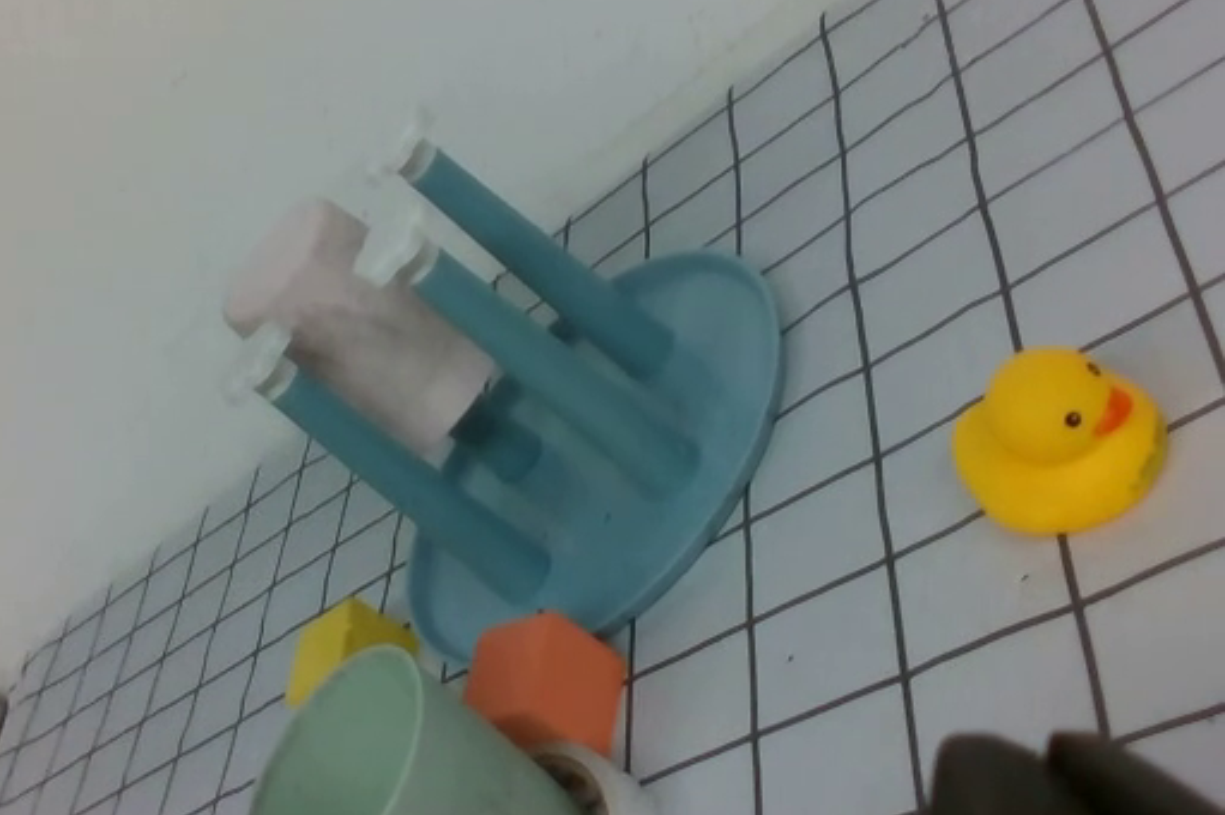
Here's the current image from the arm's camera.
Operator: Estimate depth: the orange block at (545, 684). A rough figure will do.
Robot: ~40 cm
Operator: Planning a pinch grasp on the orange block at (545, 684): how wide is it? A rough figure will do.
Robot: ~4 cm
